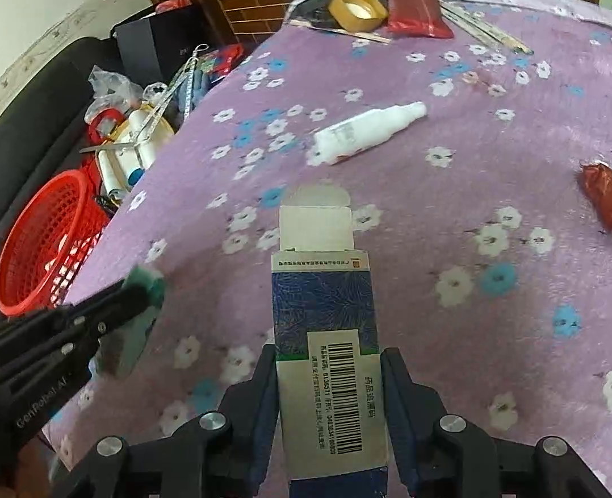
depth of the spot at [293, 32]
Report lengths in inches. 18.2 in.
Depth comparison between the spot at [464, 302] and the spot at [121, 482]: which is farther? The spot at [464, 302].
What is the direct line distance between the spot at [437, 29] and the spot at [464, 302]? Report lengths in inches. 14.3 in.
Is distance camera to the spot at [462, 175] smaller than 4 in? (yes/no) No.
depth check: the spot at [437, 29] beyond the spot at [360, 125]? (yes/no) Yes.
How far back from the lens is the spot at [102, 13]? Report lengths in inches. 42.8 in.
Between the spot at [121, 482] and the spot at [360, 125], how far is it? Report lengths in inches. 10.8 in.
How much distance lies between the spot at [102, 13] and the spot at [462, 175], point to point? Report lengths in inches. 65.8 in.
